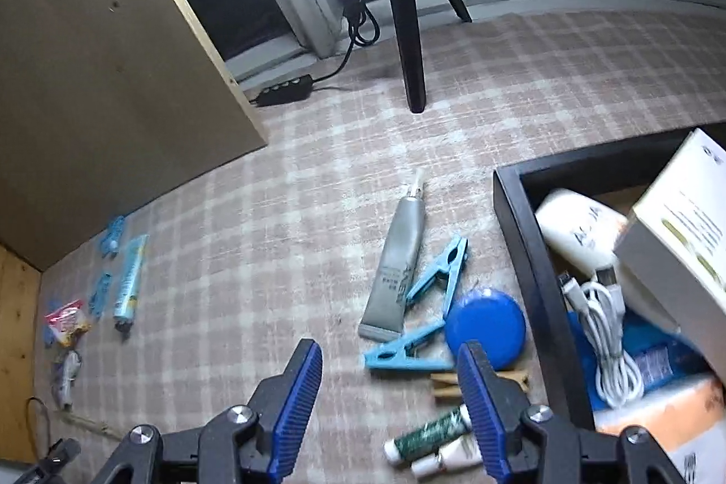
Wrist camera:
1. Cropping slivers off the image's lower edge, which object is lost sooner, the white bottle at x=580, y=228 or the grey tube at x=382, y=318?
A: the white bottle
B: the grey tube
B: the grey tube
2. If paper is unrolled rightward across the image from beyond both, which of the white bottle at x=580, y=228 or the grey tube at x=382, y=318 vanishes under it second?
A: the white bottle
B: the grey tube
A: the white bottle
3. Does the white bottle at x=580, y=228 sit sideways between the grey tube at x=382, y=318 and the image's right edge?
A: no
B: yes
B: yes
